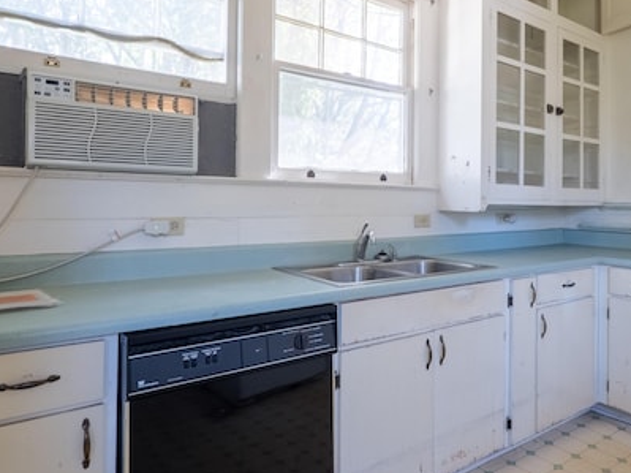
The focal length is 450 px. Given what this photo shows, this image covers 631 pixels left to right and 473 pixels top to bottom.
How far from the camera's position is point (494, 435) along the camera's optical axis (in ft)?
6.37

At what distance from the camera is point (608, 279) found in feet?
7.36

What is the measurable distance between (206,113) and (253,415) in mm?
1148

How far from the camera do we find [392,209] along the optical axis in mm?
2305

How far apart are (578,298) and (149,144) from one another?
212cm

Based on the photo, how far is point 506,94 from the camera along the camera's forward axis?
2.30 m

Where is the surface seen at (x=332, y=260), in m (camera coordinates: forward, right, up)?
(2.13, 0.09, -0.10)

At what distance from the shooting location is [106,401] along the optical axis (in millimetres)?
1236

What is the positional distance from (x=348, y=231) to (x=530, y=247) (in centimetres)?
140

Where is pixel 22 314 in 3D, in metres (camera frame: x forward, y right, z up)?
(1.27, -0.71, -0.18)

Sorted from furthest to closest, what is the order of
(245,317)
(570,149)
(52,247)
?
(570,149) → (52,247) → (245,317)

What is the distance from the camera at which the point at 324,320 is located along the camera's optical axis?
1499mm

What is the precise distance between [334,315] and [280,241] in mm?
605

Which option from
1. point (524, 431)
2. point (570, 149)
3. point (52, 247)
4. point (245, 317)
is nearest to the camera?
point (245, 317)

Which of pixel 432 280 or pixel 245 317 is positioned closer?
pixel 245 317

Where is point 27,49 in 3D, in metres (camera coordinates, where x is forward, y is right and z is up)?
(1.62, -0.93, 0.63)

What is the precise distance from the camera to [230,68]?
1.91m

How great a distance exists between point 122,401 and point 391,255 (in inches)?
52.2

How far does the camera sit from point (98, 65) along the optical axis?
1.69m

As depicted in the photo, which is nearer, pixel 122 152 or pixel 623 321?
pixel 122 152

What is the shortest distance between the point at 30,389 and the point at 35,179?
75 centimetres

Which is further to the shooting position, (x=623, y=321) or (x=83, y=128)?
(x=623, y=321)

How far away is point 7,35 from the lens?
1.60 m
